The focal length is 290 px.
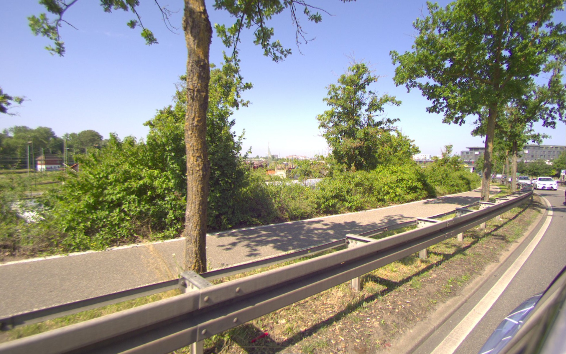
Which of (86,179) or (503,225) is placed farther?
(503,225)

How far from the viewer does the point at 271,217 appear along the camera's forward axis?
7282 millimetres

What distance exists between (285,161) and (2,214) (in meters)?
7.04

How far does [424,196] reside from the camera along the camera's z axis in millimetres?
14151

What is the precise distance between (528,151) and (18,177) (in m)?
35.4

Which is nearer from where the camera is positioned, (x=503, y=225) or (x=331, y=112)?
(x=503, y=225)

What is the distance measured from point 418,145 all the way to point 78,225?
18774 millimetres

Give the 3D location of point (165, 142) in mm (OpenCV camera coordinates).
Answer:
(-2312, -598, 5954)

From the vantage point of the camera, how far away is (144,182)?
542 centimetres

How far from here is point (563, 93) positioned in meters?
17.7

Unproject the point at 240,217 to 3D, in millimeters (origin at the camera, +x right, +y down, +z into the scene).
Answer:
(-876, 952, 6572)

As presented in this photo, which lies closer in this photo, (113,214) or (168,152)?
(113,214)

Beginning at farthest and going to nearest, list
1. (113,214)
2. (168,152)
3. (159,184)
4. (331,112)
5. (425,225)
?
(331,112), (425,225), (168,152), (159,184), (113,214)

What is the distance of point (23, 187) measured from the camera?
19.4 feet

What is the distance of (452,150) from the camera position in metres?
36.7

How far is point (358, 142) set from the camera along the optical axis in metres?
13.6

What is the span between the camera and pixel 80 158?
17.3ft

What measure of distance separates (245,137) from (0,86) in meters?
6.16

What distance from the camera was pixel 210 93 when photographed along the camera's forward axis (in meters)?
2.65

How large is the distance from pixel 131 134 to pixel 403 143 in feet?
57.2

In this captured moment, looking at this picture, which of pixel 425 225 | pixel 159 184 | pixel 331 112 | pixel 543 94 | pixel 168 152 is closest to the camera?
pixel 159 184

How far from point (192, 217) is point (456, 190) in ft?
59.7

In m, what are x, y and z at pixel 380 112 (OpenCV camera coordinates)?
(5.33, -3.11, 15.42)
